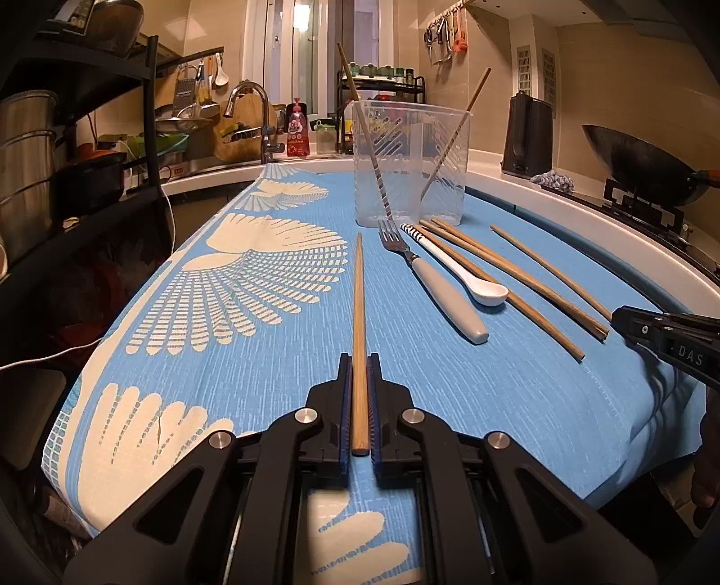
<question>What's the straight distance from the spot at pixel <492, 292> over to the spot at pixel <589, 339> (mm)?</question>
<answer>About 82 millimetres.</answer>
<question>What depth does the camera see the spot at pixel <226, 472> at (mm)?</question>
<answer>About 54 millimetres.</answer>
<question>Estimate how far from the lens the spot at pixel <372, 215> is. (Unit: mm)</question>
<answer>About 328 millimetres.</answer>
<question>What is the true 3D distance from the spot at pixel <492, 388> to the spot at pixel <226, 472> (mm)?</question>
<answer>About 115 millimetres.</answer>
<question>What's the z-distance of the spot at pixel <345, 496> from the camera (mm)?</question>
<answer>About 75 millimetres.</answer>
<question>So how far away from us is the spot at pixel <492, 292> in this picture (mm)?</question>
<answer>About 172 millimetres.</answer>
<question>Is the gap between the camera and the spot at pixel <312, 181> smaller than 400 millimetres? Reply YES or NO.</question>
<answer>NO.</answer>
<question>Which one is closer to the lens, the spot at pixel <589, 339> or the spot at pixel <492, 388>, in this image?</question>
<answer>The spot at pixel <492, 388>.</answer>
